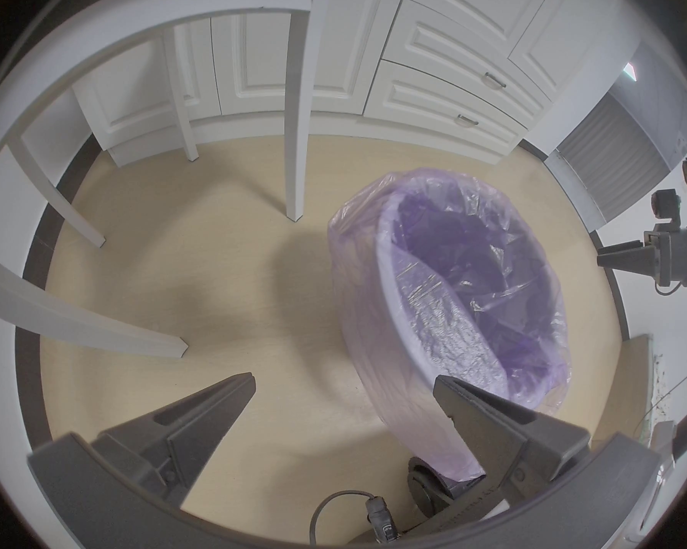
Prompt: Guess how far the spot at column 198, row 127 is from the lens. Tell me briefly.
Response: Roughly 40 cm.

Prompt: Guess how far the spot at column 225, row 410 is from the lens. Tell me briefly.
Response: Roughly 6 cm.

Prompt: Guess how far the spot at column 187, row 329 is from the lens. Tell me briefly.
Response: Roughly 28 cm.

Prompt: Guess how far the spot at column 299, row 130 is from the lens. Tell me briefly.
Response: Roughly 23 cm.

Prompt: Guess how far the spot at column 267, row 305 is from the lens. Tell me briefly.
Response: Roughly 33 cm.

Prompt: Guess how far the spot at column 375, row 460 is from the lens. Tell me briefly.
Response: Roughly 25 cm.

Prompt: I want to know how far the spot at column 265, row 332 is from the camera. Tell me briefly.
Response: Looks like 31 cm.

